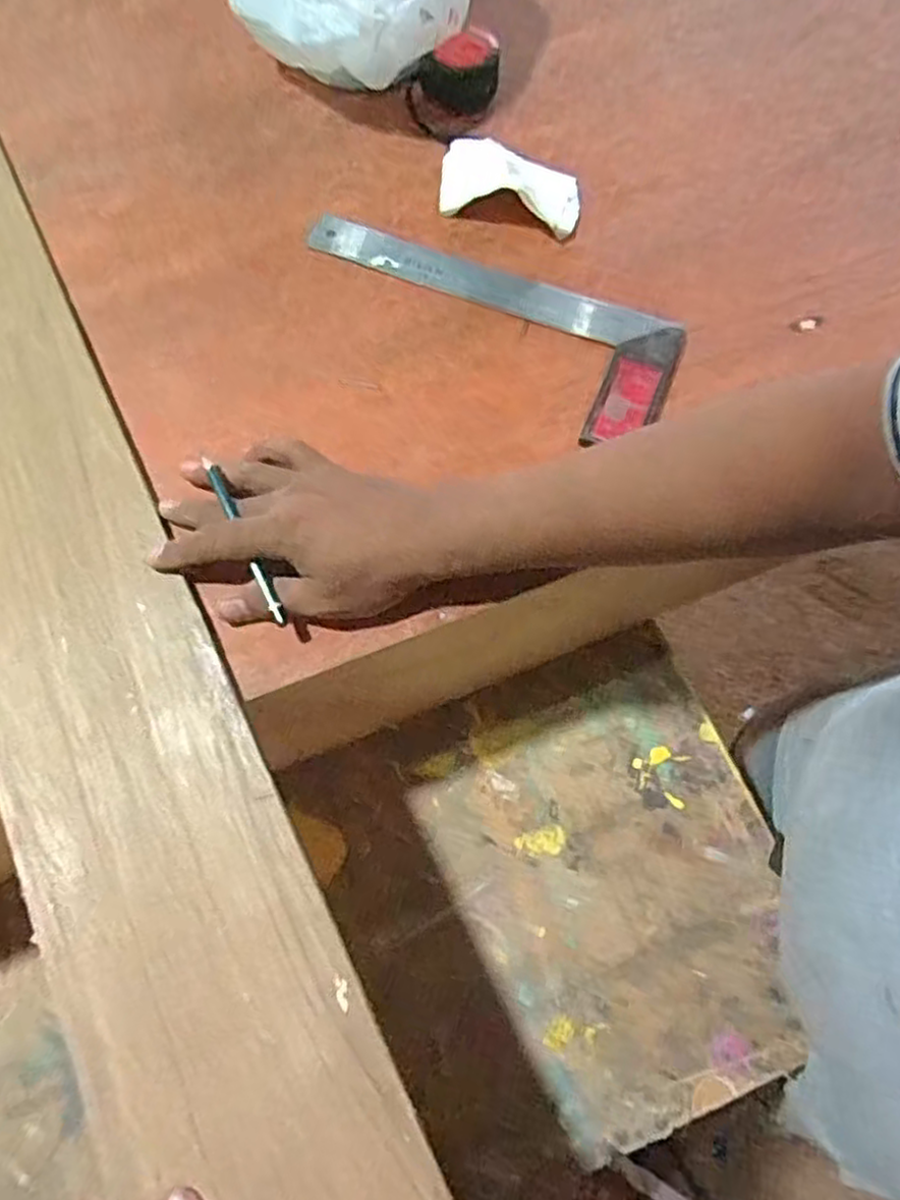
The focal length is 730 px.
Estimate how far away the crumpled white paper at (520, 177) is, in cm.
58.0
